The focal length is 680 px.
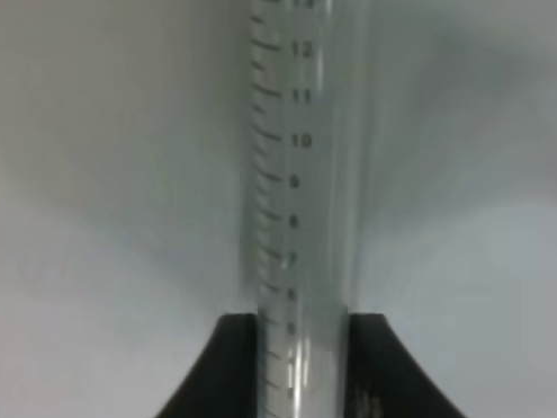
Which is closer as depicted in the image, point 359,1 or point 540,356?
point 359,1

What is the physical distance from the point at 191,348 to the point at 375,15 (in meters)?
0.075

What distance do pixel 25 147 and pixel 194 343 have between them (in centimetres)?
5.1

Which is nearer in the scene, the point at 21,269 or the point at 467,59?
the point at 467,59

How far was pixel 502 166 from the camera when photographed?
0.123 metres

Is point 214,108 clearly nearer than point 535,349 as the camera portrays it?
Yes

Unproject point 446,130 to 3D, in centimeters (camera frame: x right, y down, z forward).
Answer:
(2.9, -1.4, 12.0)

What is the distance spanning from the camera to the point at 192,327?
139 mm

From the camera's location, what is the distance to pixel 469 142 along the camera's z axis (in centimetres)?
12.1

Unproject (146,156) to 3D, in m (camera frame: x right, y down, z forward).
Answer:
(-0.024, -0.010, 0.123)

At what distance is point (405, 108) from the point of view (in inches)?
4.65

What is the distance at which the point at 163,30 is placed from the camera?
113 mm

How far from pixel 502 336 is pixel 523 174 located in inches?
1.39

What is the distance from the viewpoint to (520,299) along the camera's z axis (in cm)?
13.5

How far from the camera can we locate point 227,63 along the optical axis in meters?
0.115

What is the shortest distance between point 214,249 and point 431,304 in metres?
0.044

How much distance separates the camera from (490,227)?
0.420 ft

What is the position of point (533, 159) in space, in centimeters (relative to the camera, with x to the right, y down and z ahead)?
(4.5, -0.9, 12.2)

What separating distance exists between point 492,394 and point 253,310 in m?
0.053

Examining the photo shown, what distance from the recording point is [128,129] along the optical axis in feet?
0.397
